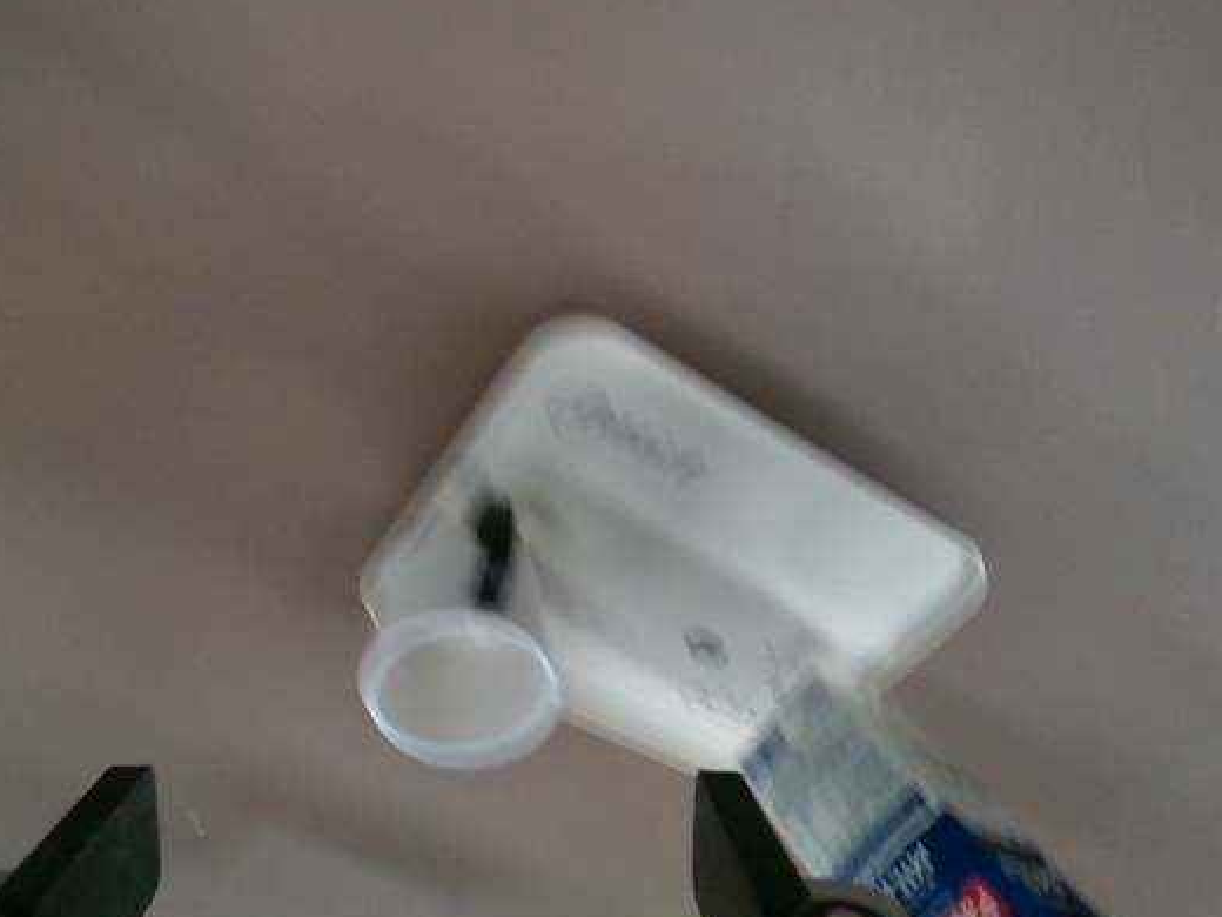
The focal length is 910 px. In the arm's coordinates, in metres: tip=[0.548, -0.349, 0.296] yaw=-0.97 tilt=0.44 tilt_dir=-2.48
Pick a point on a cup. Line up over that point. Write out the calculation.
Cup: at (459, 690)
Where the gripper would land: (439, 280)
Gap right in the image ≈ 0.004 m
Gap up in the image ≈ -0.189 m
Image right, in the arm's axes = (cos(yaw), sin(yaw)) = (cos(-0.97), sin(-0.97)) = (0.565, -0.825)
Image up, in the arm's axes = (-sin(yaw), cos(yaw)) = (0.825, 0.565)
Move = gap right × image right + gap up × image up = 0.004 × (0.565, -0.825) + (-0.189) × (0.825, 0.565) = (-0.154, -0.110) m
Goal = tip + move = (0.548, -0.349) + (-0.154, -0.110) = (0.394, -0.459) m
Distance to move = √((-0.154)² + (-0.110)²) = 0.189 m
Lined up before moving (within 0.02 m)? 0.189 ≥ 0.02, so no
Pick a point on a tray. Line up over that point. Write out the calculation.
Tray: at (760, 537)
Where the gripper would land: (439, 280)
Gap right in the image ≈ 0.171 m
Gap up in the image ≈ -0.149 m
Image right, in the arm's axes = (cos(yaw), sin(yaw)) = (cos(-0.97), sin(-0.97)) = (0.565, -0.825)
Image up, in the arm's axes = (-sin(yaw), cos(yaw)) = (0.825, 0.565)
Move = gap right × image right + gap up × image up = 0.171 × (0.565, -0.825) + (-0.149) × (0.825, 0.565) = (-0.026, -0.225) m
Goal = tip + move = (0.548, -0.349) + (-0.026, -0.225) = (0.522, -0.574) m
Distance to move = √((-0.026)² + (-0.225)²) = 0.226 m
Lined up before moving (within 0.02 m)? 0.226 ≥ 0.02, so no
